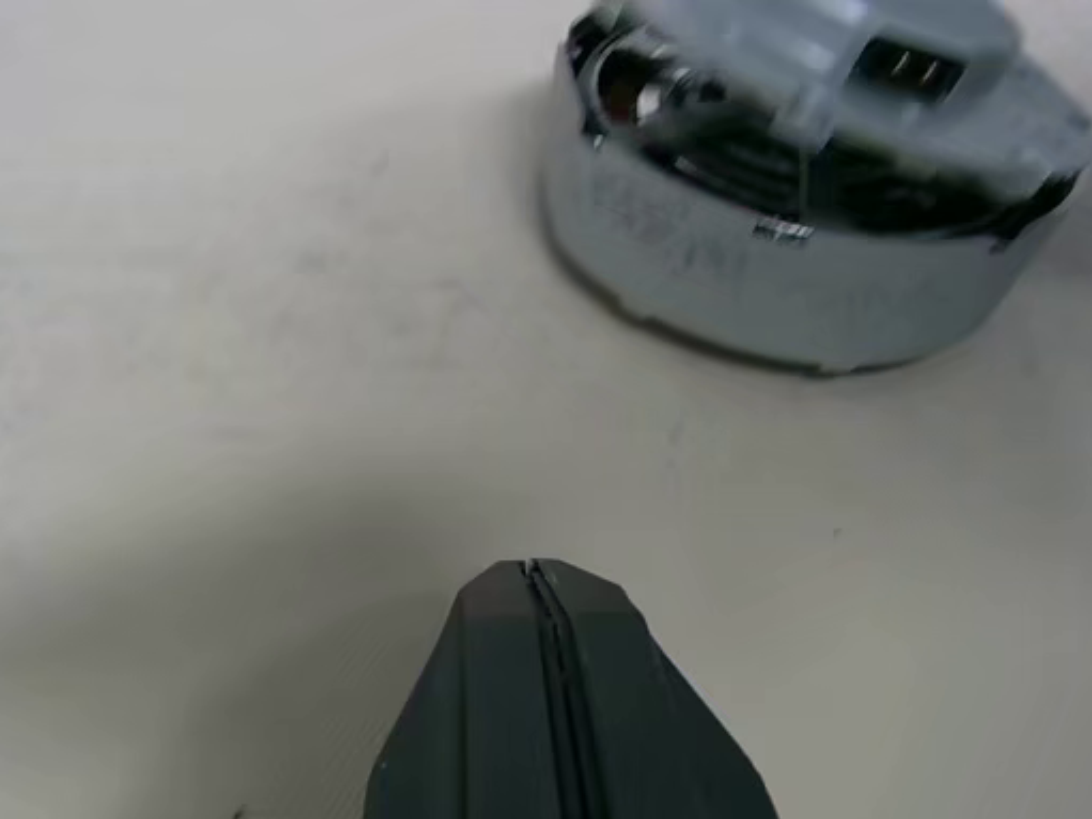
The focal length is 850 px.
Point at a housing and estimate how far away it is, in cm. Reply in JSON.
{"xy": [800, 257], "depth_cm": 12.9}
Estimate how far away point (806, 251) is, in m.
0.128
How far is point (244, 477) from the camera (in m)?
0.119
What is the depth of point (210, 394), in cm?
13.0
